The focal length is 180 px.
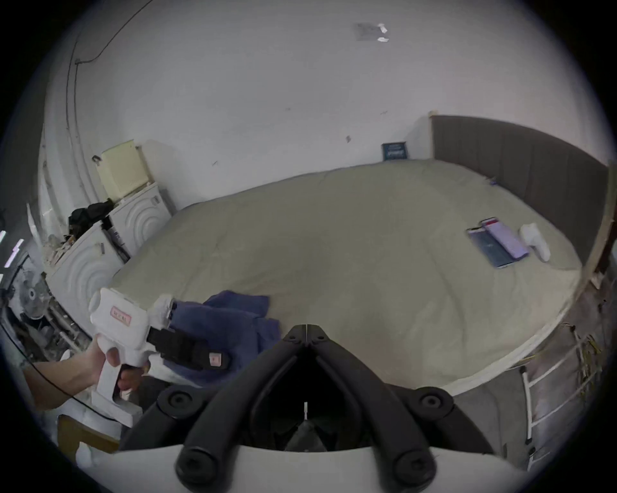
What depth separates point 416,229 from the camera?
1.359ft

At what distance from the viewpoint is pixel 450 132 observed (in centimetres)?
66.9

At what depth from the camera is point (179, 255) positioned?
595 millimetres

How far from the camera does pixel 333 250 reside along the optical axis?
424 mm

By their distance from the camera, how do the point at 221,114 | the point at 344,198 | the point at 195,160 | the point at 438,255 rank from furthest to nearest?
the point at 195,160
the point at 221,114
the point at 344,198
the point at 438,255

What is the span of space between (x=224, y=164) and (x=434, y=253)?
1.373m

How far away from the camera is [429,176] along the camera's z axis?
66.9cm

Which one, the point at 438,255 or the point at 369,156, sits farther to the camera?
the point at 369,156

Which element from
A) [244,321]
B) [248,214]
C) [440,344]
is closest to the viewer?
[440,344]

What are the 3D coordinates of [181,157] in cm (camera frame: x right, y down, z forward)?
(-102.8, -72.4, 112.9)

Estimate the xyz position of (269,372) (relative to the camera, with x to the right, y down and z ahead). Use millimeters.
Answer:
(-16, 51, 62)

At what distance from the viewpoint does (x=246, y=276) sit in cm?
41.4

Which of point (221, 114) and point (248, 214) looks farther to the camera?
point (221, 114)

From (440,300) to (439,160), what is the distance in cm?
101.2

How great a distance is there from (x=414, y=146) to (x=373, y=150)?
1.005 feet

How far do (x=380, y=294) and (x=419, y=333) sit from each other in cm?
9.9

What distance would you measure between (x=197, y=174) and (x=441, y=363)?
1676 mm

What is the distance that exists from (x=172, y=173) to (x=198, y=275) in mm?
1346

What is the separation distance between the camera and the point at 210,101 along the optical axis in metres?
0.886

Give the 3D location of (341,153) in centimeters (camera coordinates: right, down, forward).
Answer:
(22.0, -61.8, 110.2)

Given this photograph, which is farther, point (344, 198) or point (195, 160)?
point (195, 160)

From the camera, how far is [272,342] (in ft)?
0.856

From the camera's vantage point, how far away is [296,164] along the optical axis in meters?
1.162
